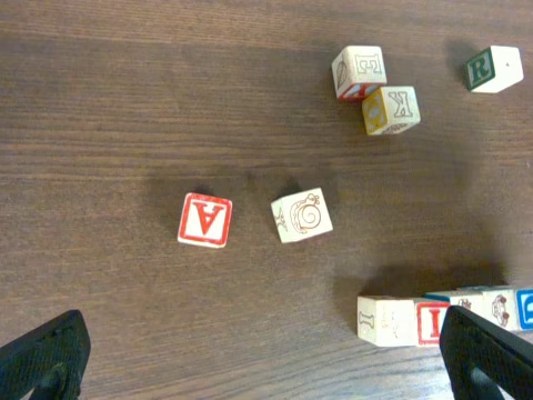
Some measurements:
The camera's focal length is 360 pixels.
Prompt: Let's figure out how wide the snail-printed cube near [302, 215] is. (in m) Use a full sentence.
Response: A grasp on the snail-printed cube near [302, 215] requires a jaw opening of about 0.038 m.

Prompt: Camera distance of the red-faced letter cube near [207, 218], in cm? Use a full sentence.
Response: The red-faced letter cube near [207, 218] appears at a camera distance of 22.8 cm.

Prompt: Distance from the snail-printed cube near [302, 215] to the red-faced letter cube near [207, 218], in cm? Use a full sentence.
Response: The real-world distance between the red-faced letter cube near [207, 218] and the snail-printed cube near [302, 215] is approximately 6.4 cm.

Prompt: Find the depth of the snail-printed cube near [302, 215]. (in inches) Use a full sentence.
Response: The snail-printed cube near [302, 215] appears at a camera distance of 9.6 in.

